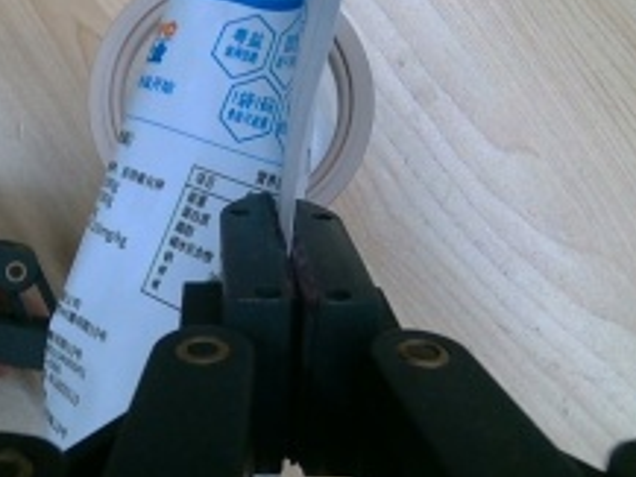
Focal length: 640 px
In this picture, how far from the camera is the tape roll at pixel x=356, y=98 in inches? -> Somewhere near 7.1in.
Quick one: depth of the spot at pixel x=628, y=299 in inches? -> The depth is 11.4in.
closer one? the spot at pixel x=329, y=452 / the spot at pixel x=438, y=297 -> Closer: the spot at pixel x=329, y=452
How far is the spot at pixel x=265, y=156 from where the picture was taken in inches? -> Depth: 5.1in.
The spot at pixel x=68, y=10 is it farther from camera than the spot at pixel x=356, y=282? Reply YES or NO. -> YES
